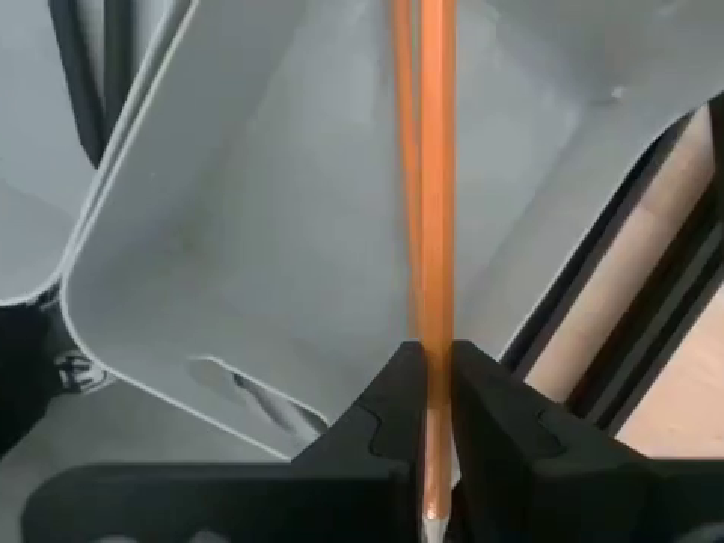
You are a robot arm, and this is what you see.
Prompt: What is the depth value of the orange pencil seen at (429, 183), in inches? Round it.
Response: 4

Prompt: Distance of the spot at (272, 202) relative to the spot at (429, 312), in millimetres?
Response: 137

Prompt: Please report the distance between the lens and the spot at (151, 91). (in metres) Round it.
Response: 0.14

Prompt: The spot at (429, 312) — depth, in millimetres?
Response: 100

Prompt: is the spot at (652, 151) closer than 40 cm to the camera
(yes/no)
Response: yes

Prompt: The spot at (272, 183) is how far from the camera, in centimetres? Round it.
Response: 22

